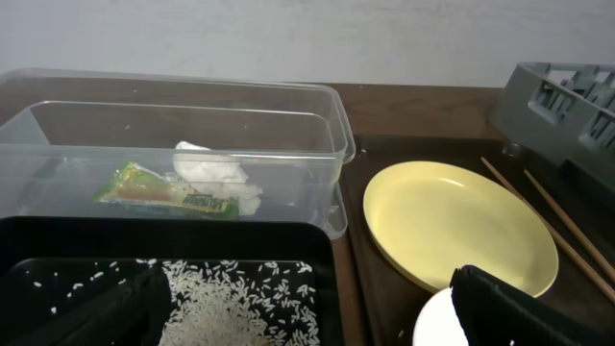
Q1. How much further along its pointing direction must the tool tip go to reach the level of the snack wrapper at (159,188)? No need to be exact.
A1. Roughly 15 cm ahead of the tips.

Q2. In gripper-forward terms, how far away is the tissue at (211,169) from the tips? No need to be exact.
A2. About 15 cm.

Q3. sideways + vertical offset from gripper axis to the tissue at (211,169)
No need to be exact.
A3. To center the tissue at (211,169) on the tool axis, the gripper moves 7 cm to the left and 3 cm down.

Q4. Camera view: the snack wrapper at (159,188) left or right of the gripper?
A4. Left for the snack wrapper at (159,188).

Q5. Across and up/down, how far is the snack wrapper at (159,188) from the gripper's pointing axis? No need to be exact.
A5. It's 12 cm to the left and 5 cm down.

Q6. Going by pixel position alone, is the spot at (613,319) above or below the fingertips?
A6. In the frame, the spot at (613,319) is below the fingertips.

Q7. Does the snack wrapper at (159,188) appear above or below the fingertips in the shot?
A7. In the shot, the snack wrapper at (159,188) is above the fingertips.

